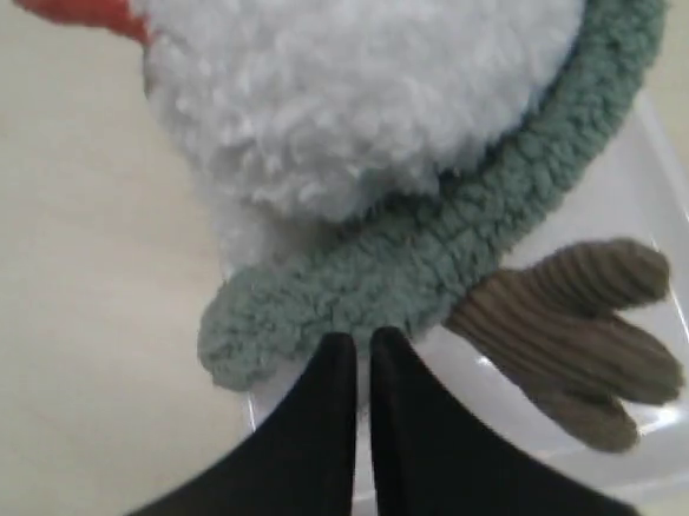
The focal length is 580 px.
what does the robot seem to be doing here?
probably handling a plush toy

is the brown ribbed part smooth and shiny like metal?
no, it looks like soft ribbed fabric.

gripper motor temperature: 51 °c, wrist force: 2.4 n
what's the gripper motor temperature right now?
the gripper motor is at 51 °c.

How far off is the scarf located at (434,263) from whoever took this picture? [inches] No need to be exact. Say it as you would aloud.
five inches

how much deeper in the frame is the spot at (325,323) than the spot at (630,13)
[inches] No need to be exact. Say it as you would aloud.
one inch

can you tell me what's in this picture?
a fluffy white plush toy that looks like a snowman, with a green scarf-like strip and a brown ribbed arm, is lying partly on a whitish tray in front of a dark gripper.

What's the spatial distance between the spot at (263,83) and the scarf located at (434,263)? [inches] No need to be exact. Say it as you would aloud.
two inches

